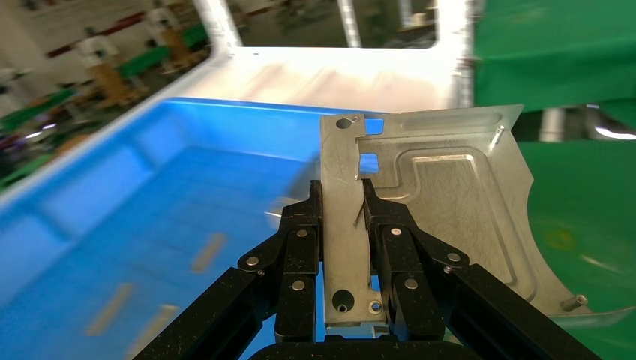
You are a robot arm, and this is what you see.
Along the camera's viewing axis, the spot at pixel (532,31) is 47.2in out.
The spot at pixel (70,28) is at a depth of 126.5in.
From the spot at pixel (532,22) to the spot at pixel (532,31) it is 4.8in.
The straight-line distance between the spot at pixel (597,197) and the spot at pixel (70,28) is 168.0in.
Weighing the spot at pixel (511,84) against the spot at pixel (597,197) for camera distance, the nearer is the spot at pixel (597,197).
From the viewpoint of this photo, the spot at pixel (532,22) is 50.3in away.
